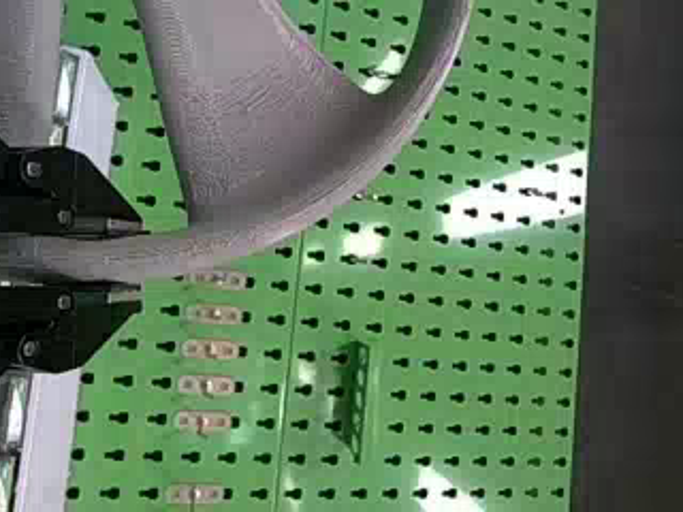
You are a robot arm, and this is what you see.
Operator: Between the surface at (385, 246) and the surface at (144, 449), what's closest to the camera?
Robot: the surface at (144, 449)
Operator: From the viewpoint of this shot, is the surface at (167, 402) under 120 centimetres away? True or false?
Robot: true
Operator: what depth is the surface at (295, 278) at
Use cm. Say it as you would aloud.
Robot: sixty-eight centimetres
